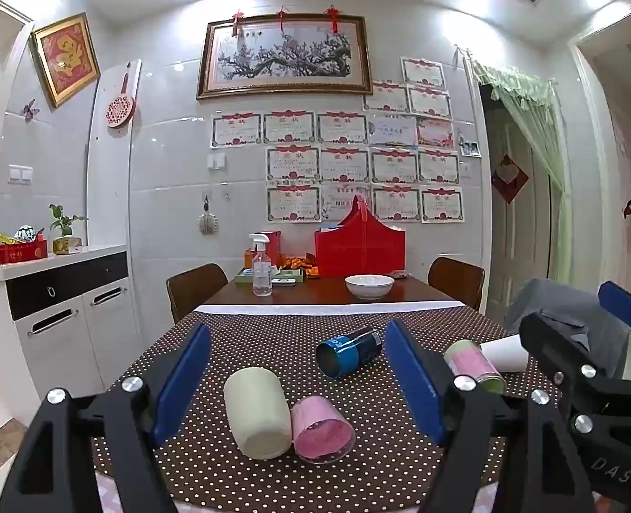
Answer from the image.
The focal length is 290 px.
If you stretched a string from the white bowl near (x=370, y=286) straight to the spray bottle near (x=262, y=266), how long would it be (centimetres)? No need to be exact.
I get 38 cm.
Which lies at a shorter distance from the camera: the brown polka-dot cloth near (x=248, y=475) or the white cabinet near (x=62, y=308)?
That's the brown polka-dot cloth.
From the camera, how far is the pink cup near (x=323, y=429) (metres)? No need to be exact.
About 0.27 m from the camera.
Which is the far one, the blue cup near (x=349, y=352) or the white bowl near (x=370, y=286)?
The white bowl is farther.
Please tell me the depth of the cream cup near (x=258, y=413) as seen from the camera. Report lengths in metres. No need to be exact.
Estimated at 0.27 m.
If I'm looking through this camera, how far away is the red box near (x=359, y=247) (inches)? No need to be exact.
Approximately 51 in.
